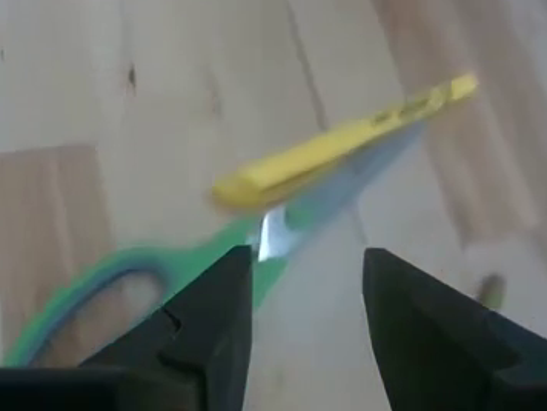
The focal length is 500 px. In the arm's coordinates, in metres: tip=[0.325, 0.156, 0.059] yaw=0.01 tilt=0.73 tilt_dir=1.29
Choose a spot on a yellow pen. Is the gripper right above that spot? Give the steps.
Yellow pen: pixel (354, 139)
Going straight down, the gripper lands at: (237, 302)
Offset right in the picture ≈ 0.048 m
Offset up in the picture ≈ 0.068 m
Picture right, in the arm's axes = (cos(yaw), sin(yaw)) = (cos(0.01), sin(0.01)) = (1.000, 0.010)
Picture up, in the arm's axes = (-sin(yaw), cos(yaw)) = (-0.010, 1.000)
Move = offset right · picture right + offset up · picture up = 0.048 · (1.000, 0.010) + 0.068 · (-0.010, 1.000) = (0.047, 0.068) m
New position = tip + move = (0.325, 0.156) + (0.047, 0.068) = (0.372, 0.224) m
Distance to move = √(0.047² + 0.068²) = 0.083 m
Lined up (within 0.02 m)? 0.083 ≥ 0.02, so no
